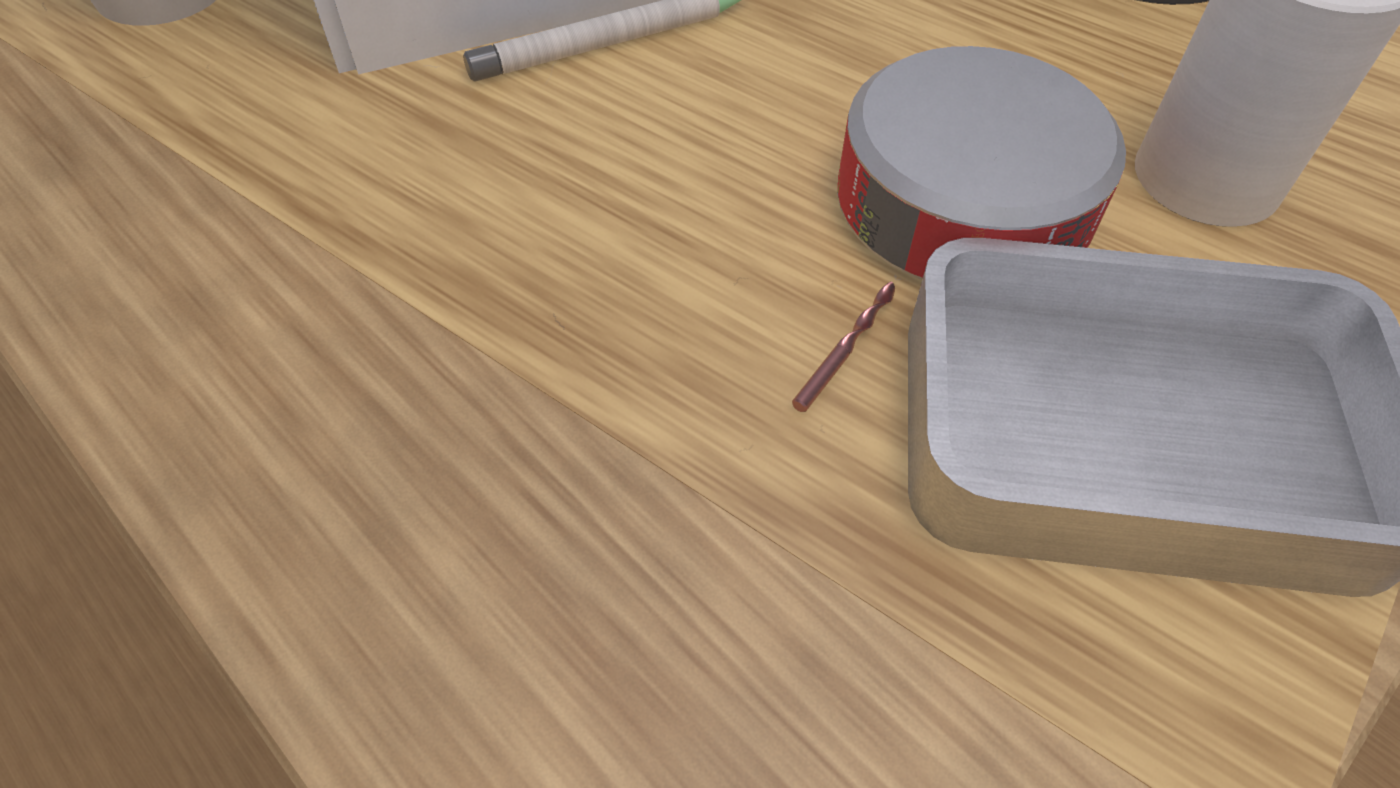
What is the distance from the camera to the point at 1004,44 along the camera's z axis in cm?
37.9

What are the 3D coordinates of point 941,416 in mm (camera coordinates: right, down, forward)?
(60, 6, 240)

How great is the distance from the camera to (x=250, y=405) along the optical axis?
27.4 cm

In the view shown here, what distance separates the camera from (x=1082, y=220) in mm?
281

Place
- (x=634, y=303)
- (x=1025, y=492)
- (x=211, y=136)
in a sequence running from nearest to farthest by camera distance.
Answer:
(x=1025, y=492)
(x=634, y=303)
(x=211, y=136)

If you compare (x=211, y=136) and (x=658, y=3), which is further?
(x=658, y=3)

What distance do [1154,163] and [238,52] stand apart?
0.337 meters

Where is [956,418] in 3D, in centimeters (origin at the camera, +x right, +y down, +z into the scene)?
(7.2, 0.7, 26.9)

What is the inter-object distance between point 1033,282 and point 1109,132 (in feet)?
0.181

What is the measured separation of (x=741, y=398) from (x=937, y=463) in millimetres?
65

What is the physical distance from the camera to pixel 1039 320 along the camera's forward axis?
0.291 metres

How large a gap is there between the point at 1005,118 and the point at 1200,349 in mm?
90

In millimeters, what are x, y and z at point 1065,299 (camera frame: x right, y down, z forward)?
(108, -28, 286)

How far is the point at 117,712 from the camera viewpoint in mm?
1138

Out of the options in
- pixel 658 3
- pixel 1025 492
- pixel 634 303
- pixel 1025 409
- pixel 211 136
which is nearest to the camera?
pixel 1025 492

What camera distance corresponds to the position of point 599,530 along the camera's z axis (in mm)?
251

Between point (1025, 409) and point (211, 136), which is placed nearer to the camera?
point (1025, 409)

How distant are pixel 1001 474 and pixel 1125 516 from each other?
3.9 centimetres

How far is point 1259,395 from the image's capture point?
275 mm

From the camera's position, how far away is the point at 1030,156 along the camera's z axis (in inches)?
11.27

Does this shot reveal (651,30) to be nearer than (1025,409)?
No

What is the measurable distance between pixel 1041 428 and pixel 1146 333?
5.2 centimetres

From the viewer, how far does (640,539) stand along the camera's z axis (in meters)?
0.250
